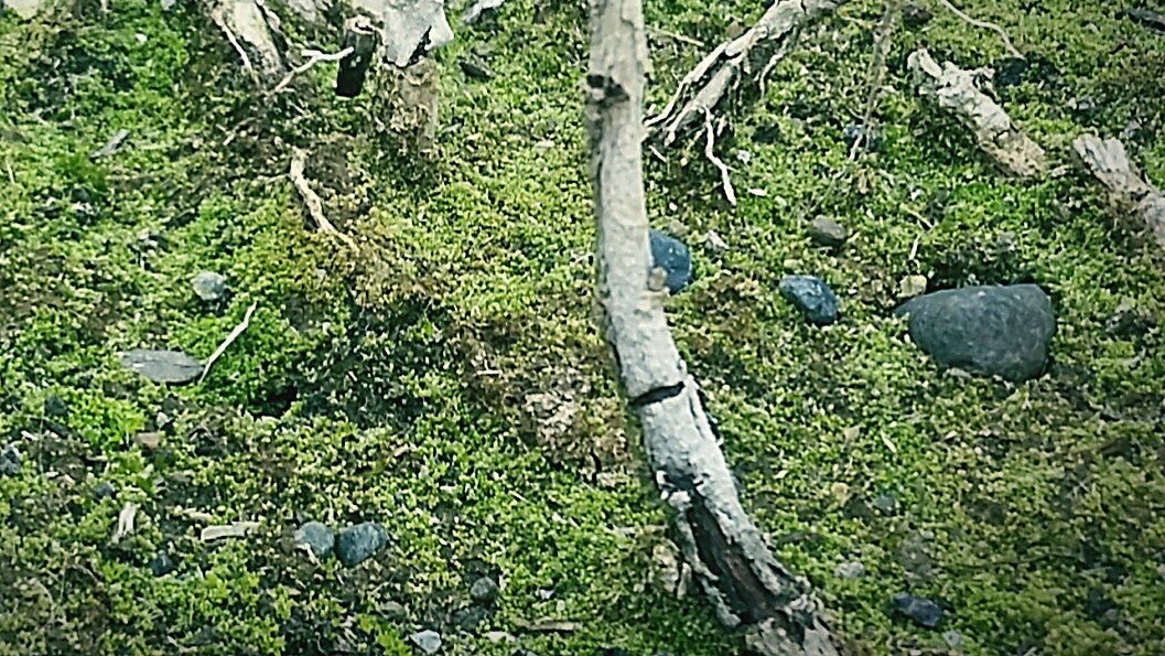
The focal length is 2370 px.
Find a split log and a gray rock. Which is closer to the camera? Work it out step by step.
Split log: pixel (978, 115), depth ≈ 197.5 cm
Gray rock: pixel (984, 329), depth ≈ 177.8 cm
Depths: 177.8 < 197.5
Closer: gray rock
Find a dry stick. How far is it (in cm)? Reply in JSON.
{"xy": [967, 17], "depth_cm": 191.3}
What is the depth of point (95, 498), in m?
1.633
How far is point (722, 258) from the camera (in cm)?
186.2
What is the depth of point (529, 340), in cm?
176.7
